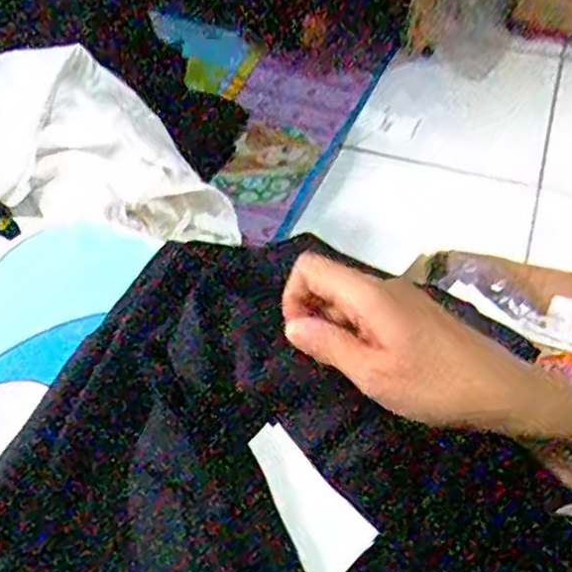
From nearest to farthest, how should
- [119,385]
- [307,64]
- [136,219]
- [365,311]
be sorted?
[365,311] → [119,385] → [136,219] → [307,64]

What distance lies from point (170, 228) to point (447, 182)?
0.396 meters

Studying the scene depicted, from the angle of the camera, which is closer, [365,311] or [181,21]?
[365,311]

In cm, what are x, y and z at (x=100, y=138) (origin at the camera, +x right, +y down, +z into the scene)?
(-21.8, -17.3, 83.2)

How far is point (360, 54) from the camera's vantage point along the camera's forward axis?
1.050 m

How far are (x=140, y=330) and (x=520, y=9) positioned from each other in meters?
0.960

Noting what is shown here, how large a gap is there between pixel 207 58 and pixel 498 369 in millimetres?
907

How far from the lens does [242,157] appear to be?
3.211 feet

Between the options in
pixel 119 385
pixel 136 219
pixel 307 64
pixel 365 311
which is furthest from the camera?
pixel 307 64

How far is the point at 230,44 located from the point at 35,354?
2.452 feet

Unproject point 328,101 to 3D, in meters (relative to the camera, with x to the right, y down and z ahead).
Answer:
(0.064, -0.276, 1.065)

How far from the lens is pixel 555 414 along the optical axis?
1.029 feet

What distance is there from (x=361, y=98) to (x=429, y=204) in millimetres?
210

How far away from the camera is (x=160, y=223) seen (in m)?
0.796

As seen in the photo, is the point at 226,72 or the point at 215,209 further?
the point at 226,72

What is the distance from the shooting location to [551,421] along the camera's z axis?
1.020 ft

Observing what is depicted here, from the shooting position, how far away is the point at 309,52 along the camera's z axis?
1052 millimetres

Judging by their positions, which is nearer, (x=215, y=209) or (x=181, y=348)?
(x=181, y=348)

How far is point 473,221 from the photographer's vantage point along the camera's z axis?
961 mm

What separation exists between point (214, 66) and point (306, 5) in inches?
6.72

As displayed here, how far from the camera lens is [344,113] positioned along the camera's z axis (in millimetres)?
1066

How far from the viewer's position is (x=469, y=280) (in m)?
0.754

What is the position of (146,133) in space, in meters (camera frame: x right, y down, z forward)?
(-0.173, -0.189, 0.879)
